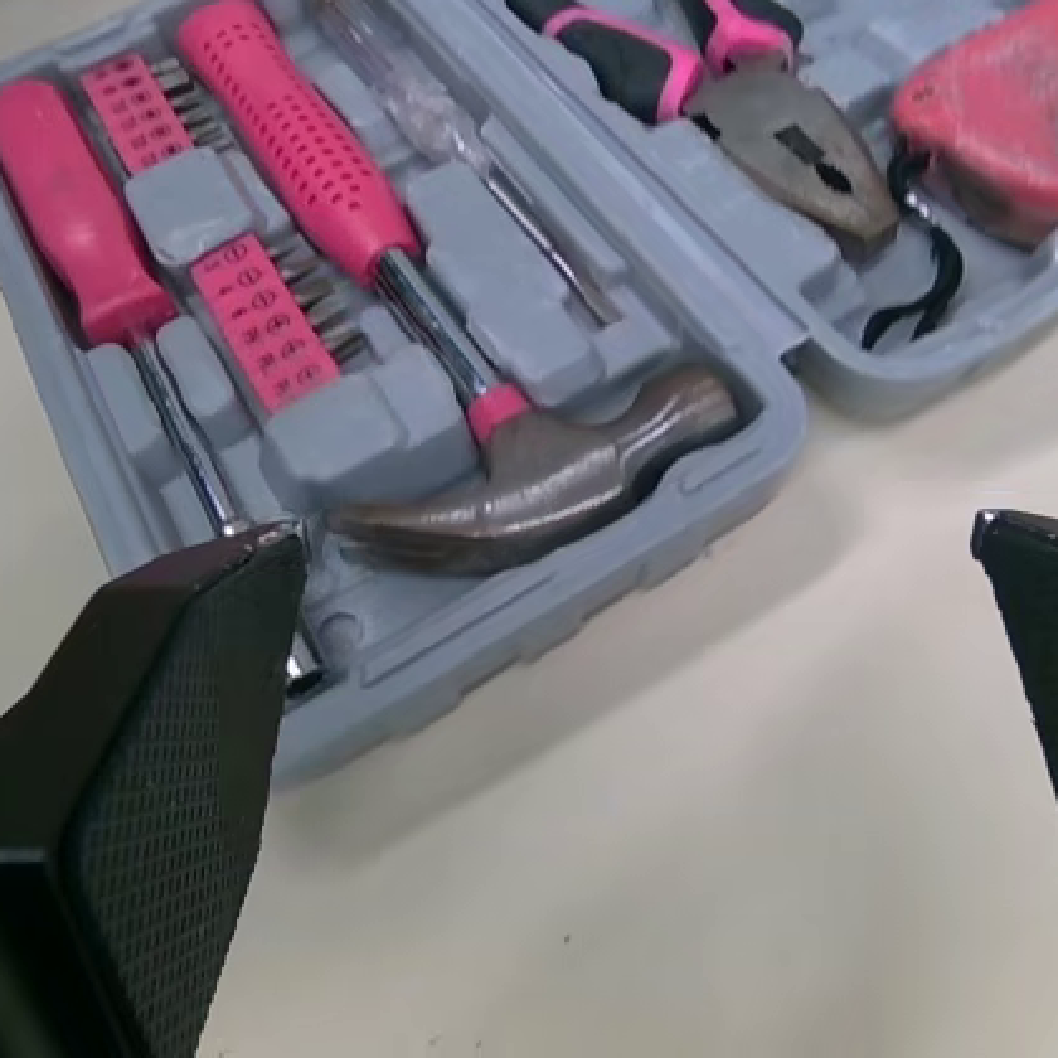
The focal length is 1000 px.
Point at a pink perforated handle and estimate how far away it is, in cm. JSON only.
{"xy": [69, 202], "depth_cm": 21.8}
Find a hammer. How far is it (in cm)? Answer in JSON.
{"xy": [560, 479], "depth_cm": 17.6}
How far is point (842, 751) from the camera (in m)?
0.166
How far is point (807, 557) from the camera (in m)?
0.183
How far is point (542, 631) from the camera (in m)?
0.171
